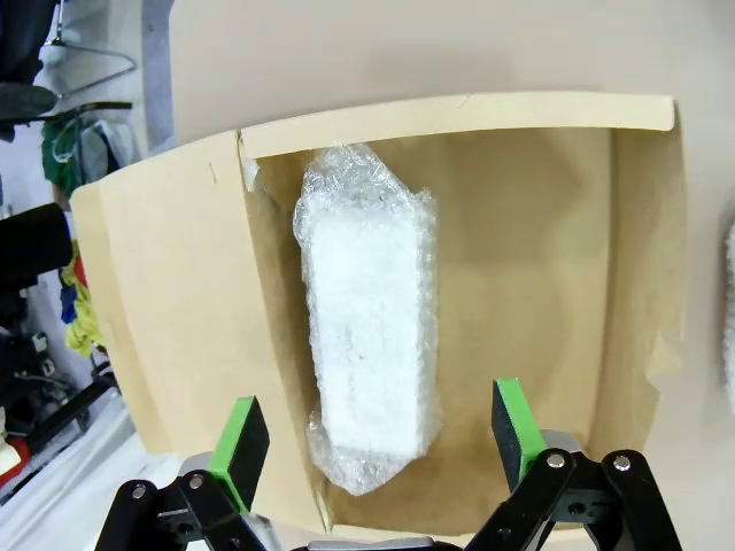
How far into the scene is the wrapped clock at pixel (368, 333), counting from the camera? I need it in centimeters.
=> 19.0 centimeters
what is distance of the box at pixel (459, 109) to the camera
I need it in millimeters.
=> 139 millimeters
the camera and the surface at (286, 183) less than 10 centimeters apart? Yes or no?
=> no
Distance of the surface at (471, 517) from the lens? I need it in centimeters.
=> 22.6 centimeters
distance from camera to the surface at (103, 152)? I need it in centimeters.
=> 111.5 centimeters
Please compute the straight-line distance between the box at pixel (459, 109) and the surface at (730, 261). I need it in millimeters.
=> 211 millimeters
